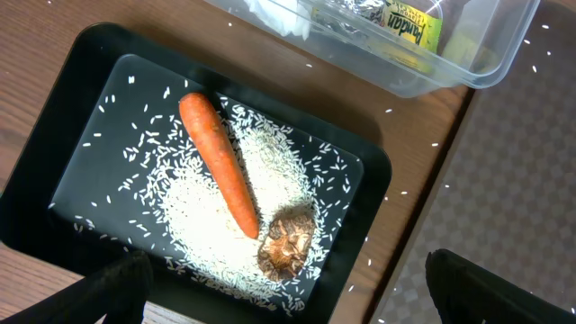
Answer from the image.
find the forward offset of the carrot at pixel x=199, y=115 from the fingertips along the gripper's pointing direction
Reply in plain English.
Roughly 16.0 centimetres.

Advance the TCP 8.8 centimetres along its approach direction: would it remain short of the black tray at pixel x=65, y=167?
Yes.

Work out how much the end effector should move sideways and vertically to point at the carrot. Reply in plain English.
That's 7.3 centimetres left and 0.2 centimetres up.

So is the black tray left of the fingers, or right of them? Reply in plain English.
Left, as far as I can tell.

